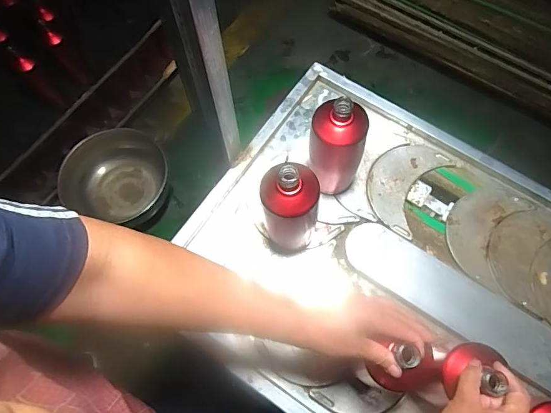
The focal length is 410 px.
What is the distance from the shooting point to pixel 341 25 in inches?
70.95

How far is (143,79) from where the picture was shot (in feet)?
5.074

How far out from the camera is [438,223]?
0.708 meters

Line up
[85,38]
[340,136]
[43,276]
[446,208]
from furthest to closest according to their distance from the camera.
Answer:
[85,38], [446,208], [340,136], [43,276]

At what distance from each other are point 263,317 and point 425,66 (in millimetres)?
1489

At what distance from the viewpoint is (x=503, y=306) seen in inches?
24.77

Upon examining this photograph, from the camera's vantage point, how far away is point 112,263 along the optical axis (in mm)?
350

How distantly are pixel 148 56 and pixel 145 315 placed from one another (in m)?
1.248

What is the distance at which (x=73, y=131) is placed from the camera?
143.2 centimetres

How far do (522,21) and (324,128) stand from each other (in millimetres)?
1141

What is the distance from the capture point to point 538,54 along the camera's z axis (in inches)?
51.96

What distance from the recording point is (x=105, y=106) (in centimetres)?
146.5

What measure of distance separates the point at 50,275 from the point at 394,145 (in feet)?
1.985

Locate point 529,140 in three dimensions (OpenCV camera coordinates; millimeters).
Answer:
(967, -250, 1515)

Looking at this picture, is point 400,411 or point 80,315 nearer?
point 80,315

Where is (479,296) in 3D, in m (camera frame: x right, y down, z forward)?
(0.325, 0.144, 0.637)

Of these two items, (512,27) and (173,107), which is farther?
(173,107)

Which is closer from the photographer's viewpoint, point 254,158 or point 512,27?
point 254,158

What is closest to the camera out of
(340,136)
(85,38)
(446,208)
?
(340,136)

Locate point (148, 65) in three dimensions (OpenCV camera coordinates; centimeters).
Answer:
(-46.6, -52.1, 152.1)

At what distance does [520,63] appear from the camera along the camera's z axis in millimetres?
1369

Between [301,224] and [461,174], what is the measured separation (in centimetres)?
32.7

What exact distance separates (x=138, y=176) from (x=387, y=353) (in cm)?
116.7
